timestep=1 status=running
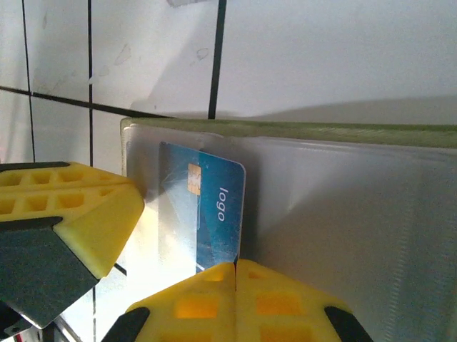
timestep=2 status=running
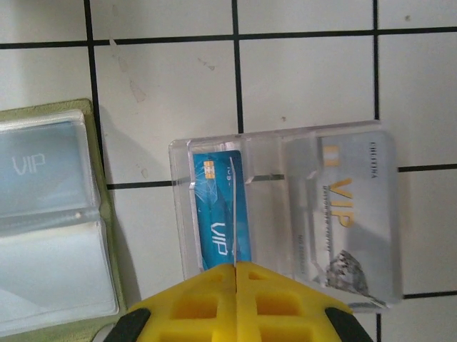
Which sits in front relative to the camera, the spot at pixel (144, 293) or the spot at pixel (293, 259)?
The spot at pixel (293, 259)

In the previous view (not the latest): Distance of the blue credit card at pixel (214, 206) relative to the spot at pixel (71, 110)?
Roughly 14.3 centimetres

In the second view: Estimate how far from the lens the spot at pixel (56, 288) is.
Roughly 19.1 centimetres

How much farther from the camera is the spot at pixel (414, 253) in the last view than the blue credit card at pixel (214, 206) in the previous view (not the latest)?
10.5 centimetres

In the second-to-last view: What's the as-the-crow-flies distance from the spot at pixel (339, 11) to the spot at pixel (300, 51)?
Roughly 1.5 centimetres

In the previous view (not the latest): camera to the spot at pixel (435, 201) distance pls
Roughly 7.3 centimetres

